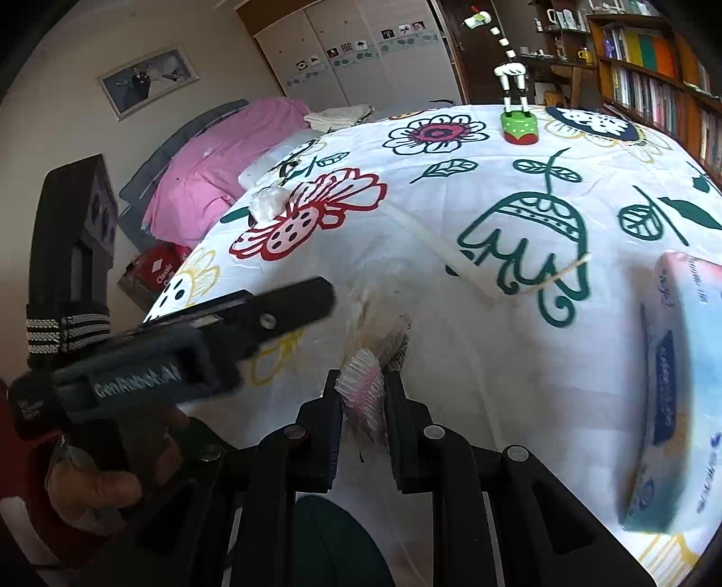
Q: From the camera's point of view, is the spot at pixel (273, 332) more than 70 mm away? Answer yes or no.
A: Yes.
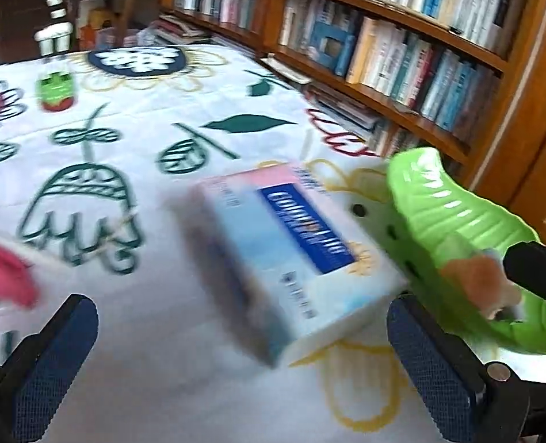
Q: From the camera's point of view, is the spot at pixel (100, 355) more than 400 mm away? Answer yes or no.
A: No.
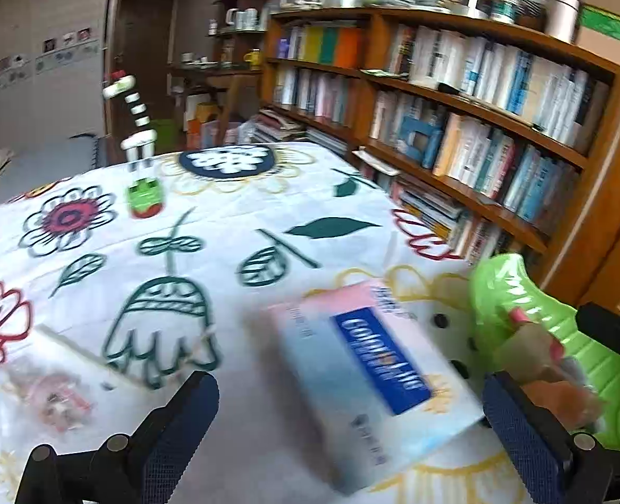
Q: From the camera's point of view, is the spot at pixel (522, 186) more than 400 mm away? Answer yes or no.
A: Yes.
